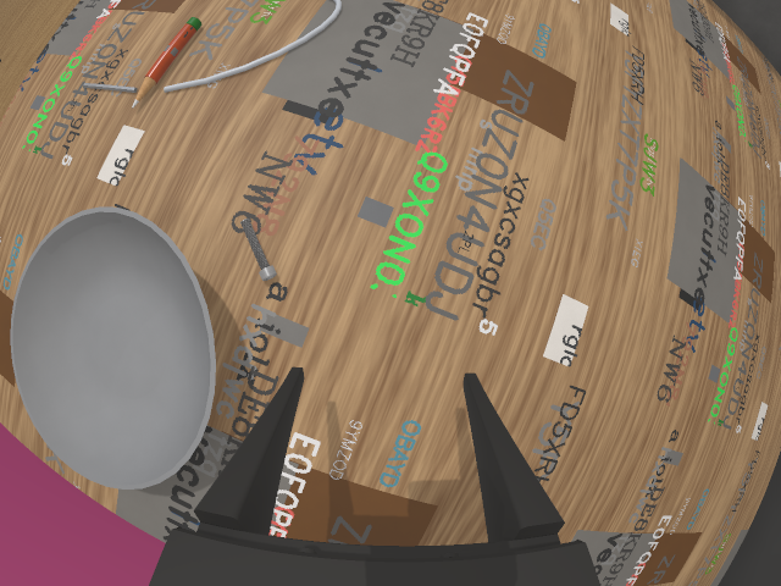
Operator: alignment move for the driver bit at (110, 87)?
Options: left 217 millimetres; up 163 millimetres | left 217 millimetres; down 163 millimetres | right 217 millimetres; down 163 millimetres | right 217 millimetres; up 163 millimetres
Robot: left 217 millimetres; up 163 millimetres
Operator: Am I, at my fingertips, closer than 100 millimetres to the surface at (117, 183)?
Options: Yes | No
Robot: No
Operator: Give me the range from the camera to the driver bit at (110, 87).
Options: 197 millimetres | 325 millimetres
Robot: 197 millimetres
Operator: What's the forward offset of the bowl at (114, 348) from the fingertips along the tool axis?
Options: 51 millimetres | 30 millimetres
Robot: 30 millimetres
Operator: the marker at (167, 56) less than 600 millimetres from the end effector fingertips
Options: Yes | No
Robot: Yes
Operator: Looking at the fingertips, which is closer: the bolt at (258, 252) or the surface at (273, 199)?
Options: the surface at (273, 199) | the bolt at (258, 252)
Robot: the bolt at (258, 252)
